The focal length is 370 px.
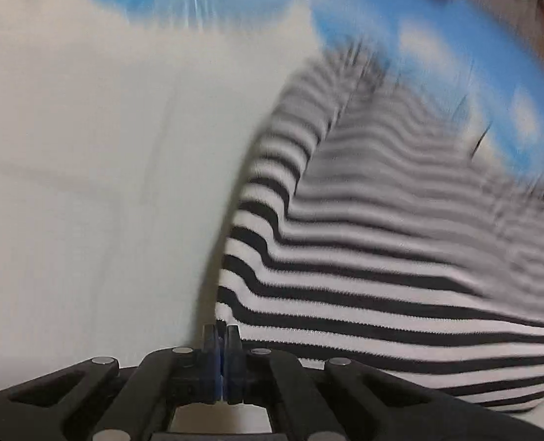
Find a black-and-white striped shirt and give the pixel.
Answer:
(403, 270)

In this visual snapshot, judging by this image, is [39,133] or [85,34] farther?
[85,34]

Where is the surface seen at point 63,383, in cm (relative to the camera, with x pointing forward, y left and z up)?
(7.4, 5.1, -4.1)

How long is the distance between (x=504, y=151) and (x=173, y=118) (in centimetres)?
46.0

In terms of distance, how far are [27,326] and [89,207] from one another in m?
0.078

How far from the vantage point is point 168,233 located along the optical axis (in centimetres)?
20.7

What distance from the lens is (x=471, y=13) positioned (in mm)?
815

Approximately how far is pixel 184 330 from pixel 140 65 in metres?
0.202

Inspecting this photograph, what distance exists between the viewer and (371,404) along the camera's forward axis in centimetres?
7.2

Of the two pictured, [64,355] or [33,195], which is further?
[33,195]

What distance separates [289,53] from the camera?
332 millimetres

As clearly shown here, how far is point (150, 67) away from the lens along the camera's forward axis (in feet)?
0.849

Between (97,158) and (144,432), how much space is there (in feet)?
0.625

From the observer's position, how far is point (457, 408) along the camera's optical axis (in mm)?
65

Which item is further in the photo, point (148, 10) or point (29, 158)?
point (148, 10)

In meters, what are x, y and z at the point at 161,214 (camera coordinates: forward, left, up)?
(0.211, 0.065, 0.004)

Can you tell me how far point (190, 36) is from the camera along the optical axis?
29.2cm

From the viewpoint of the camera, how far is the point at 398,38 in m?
0.467
